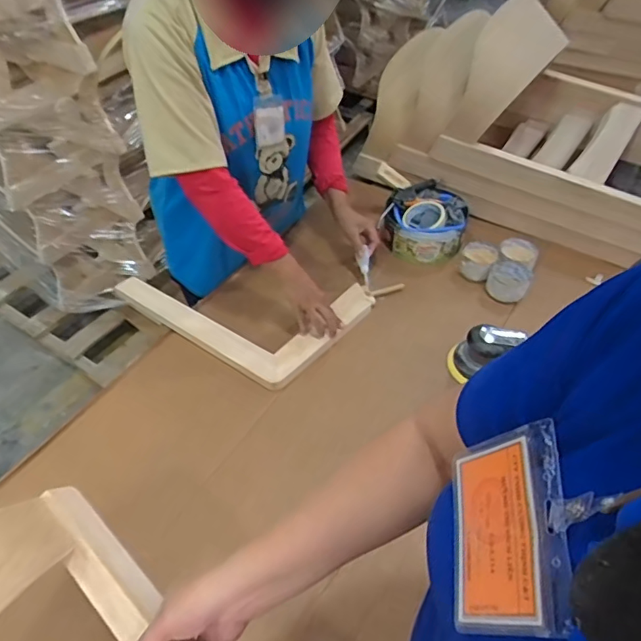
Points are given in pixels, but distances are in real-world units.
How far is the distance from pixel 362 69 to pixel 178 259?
1.96m

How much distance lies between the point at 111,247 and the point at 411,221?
106.4 centimetres

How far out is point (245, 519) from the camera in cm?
78.4

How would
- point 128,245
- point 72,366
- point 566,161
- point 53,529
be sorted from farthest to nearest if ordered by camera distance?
point 72,366
point 128,245
point 566,161
point 53,529

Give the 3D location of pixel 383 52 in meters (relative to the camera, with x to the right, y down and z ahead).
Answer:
(0.318, -1.348, 2.564)

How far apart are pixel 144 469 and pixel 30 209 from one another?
3.424ft

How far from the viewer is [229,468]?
83.4 centimetres

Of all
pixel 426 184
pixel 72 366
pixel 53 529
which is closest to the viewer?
pixel 53 529

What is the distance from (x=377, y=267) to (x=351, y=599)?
671mm

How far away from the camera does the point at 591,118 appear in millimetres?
1345

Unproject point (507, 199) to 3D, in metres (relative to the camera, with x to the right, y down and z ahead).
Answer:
(0.419, -0.272, 1.143)

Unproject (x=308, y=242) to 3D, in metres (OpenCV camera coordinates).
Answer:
(-0.028, -0.185, 1.209)

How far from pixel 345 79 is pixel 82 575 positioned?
2.65 metres

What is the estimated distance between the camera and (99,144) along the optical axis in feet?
4.47

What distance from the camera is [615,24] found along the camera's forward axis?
4.843 ft

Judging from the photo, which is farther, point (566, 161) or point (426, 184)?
point (566, 161)

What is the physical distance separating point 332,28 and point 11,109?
1678 mm

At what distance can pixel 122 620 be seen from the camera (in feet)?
1.61

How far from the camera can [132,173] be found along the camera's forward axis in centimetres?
145.1

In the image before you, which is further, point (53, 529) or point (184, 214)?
point (184, 214)

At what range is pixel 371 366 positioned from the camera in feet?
3.19

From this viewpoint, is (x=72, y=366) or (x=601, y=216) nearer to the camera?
(x=601, y=216)

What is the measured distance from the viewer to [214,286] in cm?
115.1
